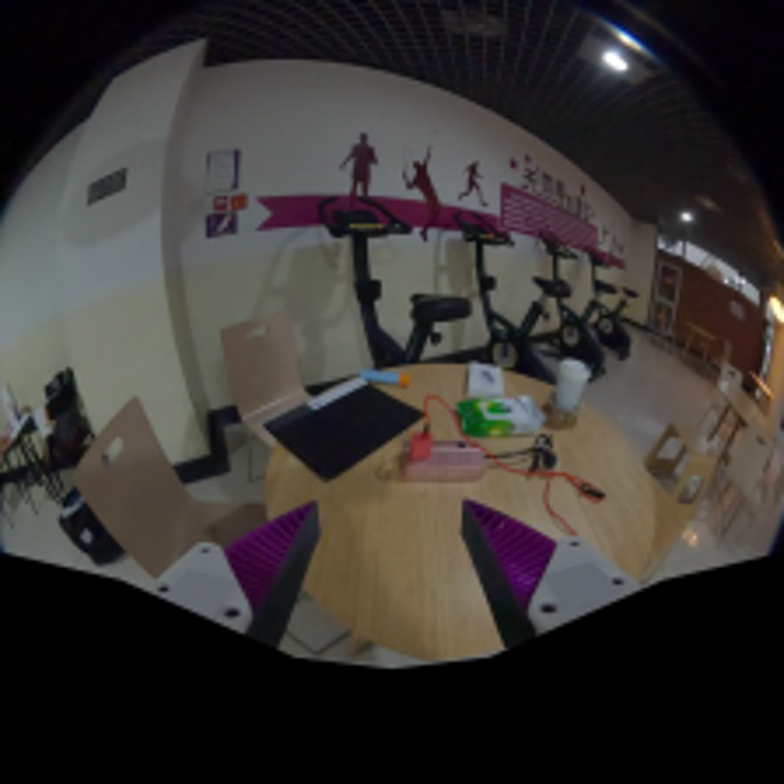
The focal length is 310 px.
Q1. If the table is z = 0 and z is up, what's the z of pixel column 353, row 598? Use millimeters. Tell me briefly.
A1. Pixel column 353, row 598 is 0 mm above the table.

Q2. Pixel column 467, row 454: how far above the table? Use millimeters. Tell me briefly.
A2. Relative to the table, the height of pixel column 467, row 454 is 33 mm.

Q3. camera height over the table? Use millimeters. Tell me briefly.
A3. The lens's height over the table is 425 mm.

